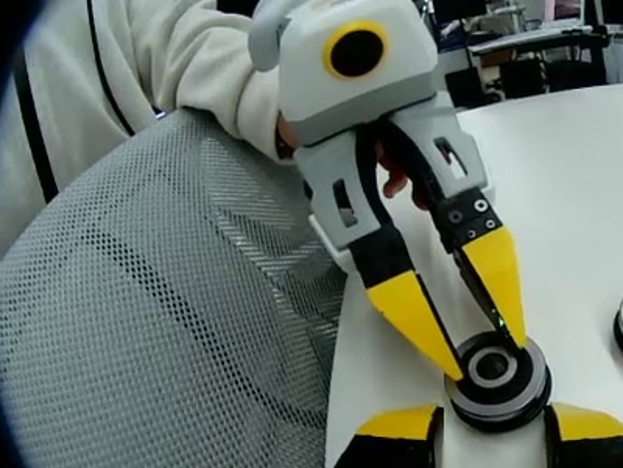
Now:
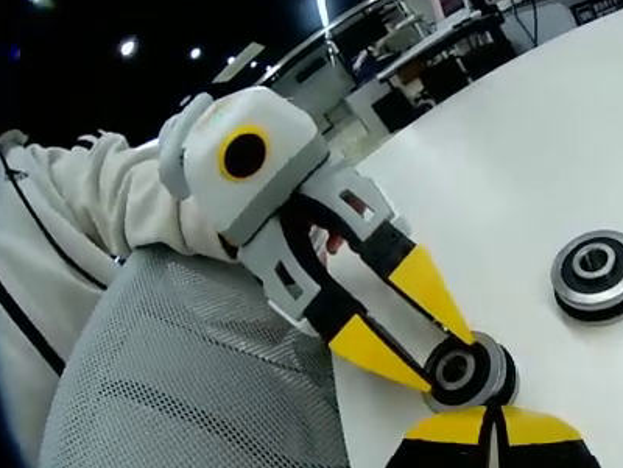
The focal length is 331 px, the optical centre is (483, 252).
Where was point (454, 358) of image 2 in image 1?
[493, 354]
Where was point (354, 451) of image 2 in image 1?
[338, 409]
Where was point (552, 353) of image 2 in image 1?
[592, 382]
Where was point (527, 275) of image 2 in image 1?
[585, 296]
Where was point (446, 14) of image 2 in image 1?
[556, 17]
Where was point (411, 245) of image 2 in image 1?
[498, 224]
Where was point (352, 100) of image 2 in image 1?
hidden
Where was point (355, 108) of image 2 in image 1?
hidden
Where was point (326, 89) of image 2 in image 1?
hidden
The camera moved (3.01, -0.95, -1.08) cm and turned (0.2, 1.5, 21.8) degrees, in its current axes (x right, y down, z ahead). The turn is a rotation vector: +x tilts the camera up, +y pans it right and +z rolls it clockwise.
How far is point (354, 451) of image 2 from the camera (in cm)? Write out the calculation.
Match in image 1: (338, 409)
Lens distortion: too large to triangulate
Depth by eye ≈ 14.9 cm
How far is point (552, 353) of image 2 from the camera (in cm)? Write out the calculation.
Match in image 1: (592, 382)
Lens distortion: too large to triangulate
Depth by eye ≈ 14.0 cm
